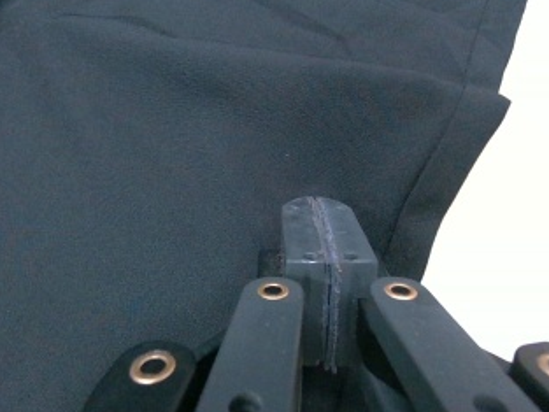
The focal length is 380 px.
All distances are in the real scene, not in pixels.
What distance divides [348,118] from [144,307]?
3.70 inches

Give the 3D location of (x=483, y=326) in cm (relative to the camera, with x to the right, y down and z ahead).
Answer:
(6.2, 3.6, 11.2)

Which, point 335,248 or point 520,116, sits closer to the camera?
point 335,248

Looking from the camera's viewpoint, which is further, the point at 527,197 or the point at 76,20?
the point at 76,20

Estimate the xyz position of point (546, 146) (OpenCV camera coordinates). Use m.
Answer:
(0.096, -0.021, 0.132)

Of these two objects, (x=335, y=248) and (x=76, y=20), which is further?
(x=76, y=20)

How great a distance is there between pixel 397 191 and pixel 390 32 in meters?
0.080

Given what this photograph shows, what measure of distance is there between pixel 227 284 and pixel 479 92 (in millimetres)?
109

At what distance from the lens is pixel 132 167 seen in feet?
0.473

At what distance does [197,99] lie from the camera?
0.507 ft

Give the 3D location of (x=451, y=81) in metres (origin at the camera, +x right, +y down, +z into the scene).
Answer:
(0.065, -0.046, 0.138)

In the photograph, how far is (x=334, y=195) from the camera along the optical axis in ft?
0.426

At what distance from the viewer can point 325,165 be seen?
13.6 centimetres

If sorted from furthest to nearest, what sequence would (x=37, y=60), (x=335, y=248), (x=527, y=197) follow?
(x=37, y=60) > (x=527, y=197) > (x=335, y=248)

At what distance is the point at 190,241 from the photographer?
0.126 metres

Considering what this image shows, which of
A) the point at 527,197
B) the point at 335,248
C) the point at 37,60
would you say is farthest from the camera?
the point at 37,60

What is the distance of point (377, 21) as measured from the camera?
0.161m

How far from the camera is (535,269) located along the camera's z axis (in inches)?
4.60

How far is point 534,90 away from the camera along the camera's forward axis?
142mm

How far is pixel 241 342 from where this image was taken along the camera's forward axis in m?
0.059

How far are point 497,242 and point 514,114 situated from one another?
52 mm

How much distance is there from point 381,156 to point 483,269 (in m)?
0.048

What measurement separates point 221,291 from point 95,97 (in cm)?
10.5
